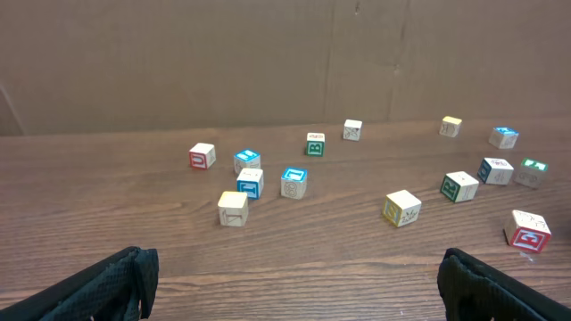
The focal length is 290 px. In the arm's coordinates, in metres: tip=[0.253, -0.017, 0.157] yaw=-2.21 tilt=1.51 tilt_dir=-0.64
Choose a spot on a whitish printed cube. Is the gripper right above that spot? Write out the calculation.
Whitish printed cube: pixel (528, 234)
Where the gripper would land: below the image
Gap right in the image ≈ 0.271 m
Gap up in the image ≈ 0.167 m
Image right, in the arm's axes = (cos(yaw), sin(yaw)) = (cos(-2.21), sin(-2.21)) = (-0.597, -0.803)
Image up, in the arm's axes = (-sin(yaw), cos(yaw)) = (0.803, -0.597)
Move = gap right × image right + gap up × image up = 0.271 × (-0.597, -0.803) + 0.167 × (0.803, -0.597) = (-0.028, -0.317) m
Goal = tip + move = (0.253, -0.017) + (-0.028, -0.317) = (0.225, -0.334) m
Length of the move = √((-0.028)² + (-0.317)²) = 0.318 m
Lined up (within 0.02 m)? 0.318 ≥ 0.02, so no
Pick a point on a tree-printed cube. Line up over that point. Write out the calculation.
Tree-printed cube: pixel (459, 187)
Where the gripper would land: below the image
Gap right in the image ≈ 0.236 m
Gap up in the image ≈ 0.251 m
Image right, in the arm's axes = (cos(yaw), sin(yaw)) = (cos(-2.21), sin(-2.21)) = (-0.597, -0.803)
Image up, in the arm's axes = (-sin(yaw), cos(yaw)) = (0.803, -0.597)
Move = gap right × image right + gap up × image up = 0.236 × (-0.597, -0.803) + 0.251 × (0.803, -0.597) = (0.061, -0.339) m
Goal = tip + move = (0.253, -0.017) + (0.061, -0.339) = (0.314, -0.356) m
Length of the move = √(0.061² + (-0.339)²) = 0.344 m
Lined up to begin with (within 0.02 m)? 0.344 ≥ 0.02, so no
